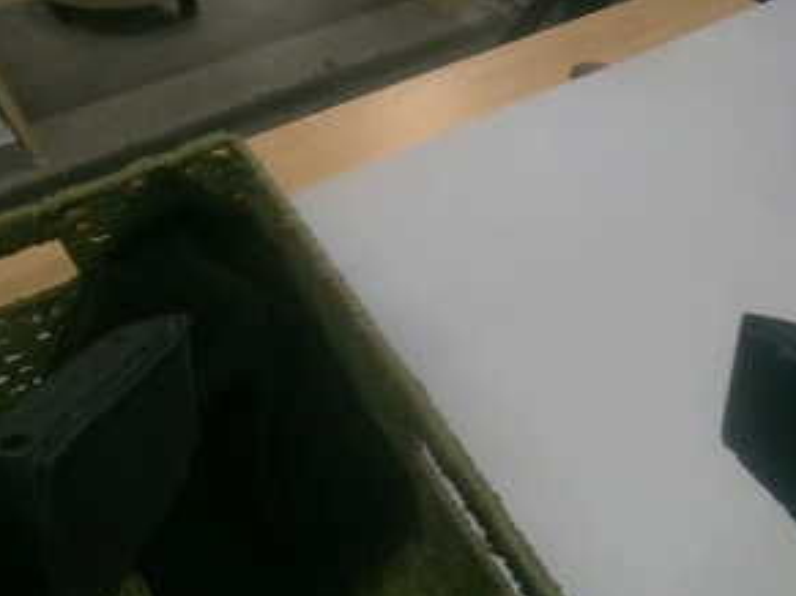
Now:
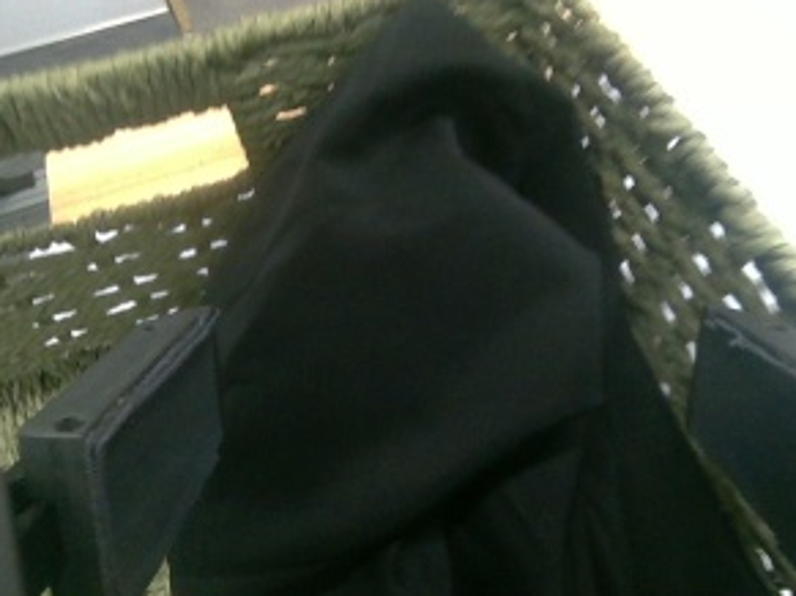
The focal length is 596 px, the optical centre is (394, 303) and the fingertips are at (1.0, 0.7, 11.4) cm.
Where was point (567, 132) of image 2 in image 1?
[253, 230]
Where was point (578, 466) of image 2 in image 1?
[277, 406]
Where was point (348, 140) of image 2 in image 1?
[123, 251]
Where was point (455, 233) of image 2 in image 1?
[187, 290]
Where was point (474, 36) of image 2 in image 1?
[195, 186]
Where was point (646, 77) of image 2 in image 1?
[283, 199]
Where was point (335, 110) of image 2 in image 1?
[119, 235]
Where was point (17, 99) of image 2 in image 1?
out of view
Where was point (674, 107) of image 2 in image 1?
[293, 213]
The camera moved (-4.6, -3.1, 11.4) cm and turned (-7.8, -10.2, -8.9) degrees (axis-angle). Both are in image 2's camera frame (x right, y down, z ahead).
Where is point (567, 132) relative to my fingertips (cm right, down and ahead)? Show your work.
Same point in image 1: (253, 230)
Lens distortion: small
Without the rotation = (253, 230) rotated by (7.8, 10.2, 8.9) degrees = (378, 136)
Disparity in x = 378 - 567 = -189 px
Pixels from centre = 378 - 394 = -16 px
Depth = (focal length · move right - pixels from centre · move ahead) / disparity = (596 · (-4.6) - (-16) · 11.4) / (-189) = (-2741.6 - (-182.4)) / (-189) = -2559.2 / (-189) = 13.5 cm
Right of the camera = (x - centre x) · depth / focal length = (567 - 394) · 13.5 / 596 = 3.9 cm
Down from the camera = (y - centre y) · depth / focal length = (132 - 303) · 13.5 / 596 = -3.9 cm
From the fingertips = (right, down, depth) - fingertips = (3.9, -3.9, 13.5) - (1.0, 0.7, 11.4) = (2.9, -4.6, 2.1) cm
Between the fingers? no
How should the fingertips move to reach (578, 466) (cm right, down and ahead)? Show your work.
Same point in image 1: (277, 406)
Lens distortion: small
Without the rotation = (277, 406) rotated by (7.8, 10.2, 8.9) degrees = (377, 312)
Disparity in x = 377 - 578 = -201 px
Pixels from centre = 377 - 394 = -17 px
Depth = (focal length · move right - pixels from centre · move ahead) / disparity = (596 · (-4.6) - (-17) · 11.4) / (-201) = (-2741.6 - (-193.8)) / (-201) = -2547.8 / (-201) = 12.7 cm
Right of the camera = (x - centre x) · depth / focal length = (578 - 394) · 12.7 / 596 = 3.9 cm
Down from the camera = (y - centre y) · depth / focal length = (466 - 303) · 12.7 / 596 = 3.5 cm
From the fingertips = (right, down, depth) - fingertips = (3.9, 3.5, 12.7) - (1.0, 0.7, 11.4) = (2.9, 2.8, 1.3) cm
Between the fingers? no
